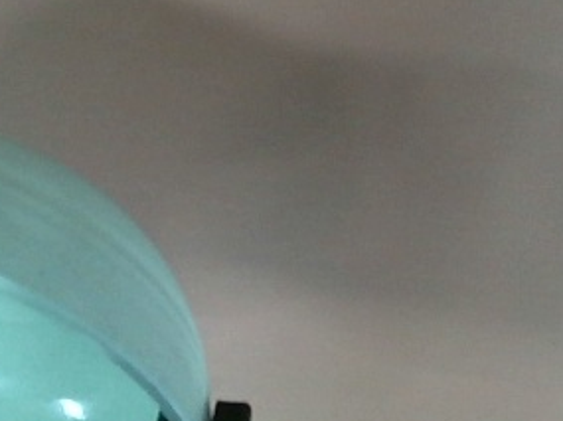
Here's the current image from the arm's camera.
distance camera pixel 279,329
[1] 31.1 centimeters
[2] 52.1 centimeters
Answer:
[1] 31.1 centimeters
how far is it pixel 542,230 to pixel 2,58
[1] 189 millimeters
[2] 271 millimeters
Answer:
[1] 189 millimeters
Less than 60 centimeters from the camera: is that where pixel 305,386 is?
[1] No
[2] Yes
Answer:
[2] Yes
